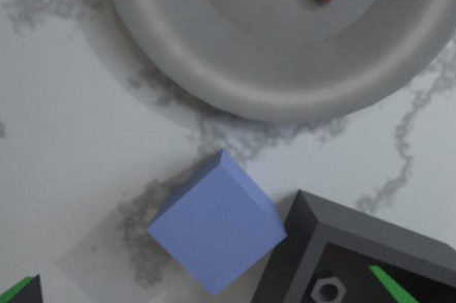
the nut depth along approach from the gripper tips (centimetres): 12
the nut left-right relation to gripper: right
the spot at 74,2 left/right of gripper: left
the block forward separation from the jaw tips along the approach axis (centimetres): 7
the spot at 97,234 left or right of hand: left
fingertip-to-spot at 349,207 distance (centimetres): 15
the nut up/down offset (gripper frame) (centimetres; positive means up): -7
